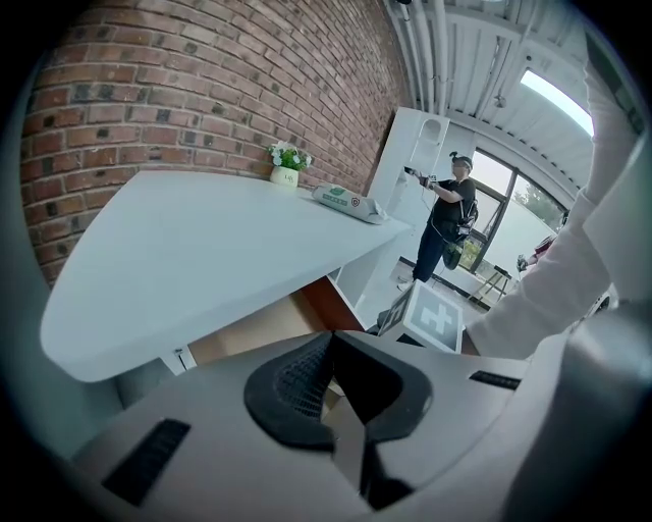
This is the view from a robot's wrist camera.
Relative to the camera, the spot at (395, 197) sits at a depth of 182 cm.
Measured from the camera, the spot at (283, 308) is 34 cm away.
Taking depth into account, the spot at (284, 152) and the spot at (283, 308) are 60 cm apart.
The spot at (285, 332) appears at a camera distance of 30 cm.
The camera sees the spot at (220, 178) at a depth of 35 cm.
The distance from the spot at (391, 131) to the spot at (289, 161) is 140 cm.
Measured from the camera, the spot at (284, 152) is 55 cm away.
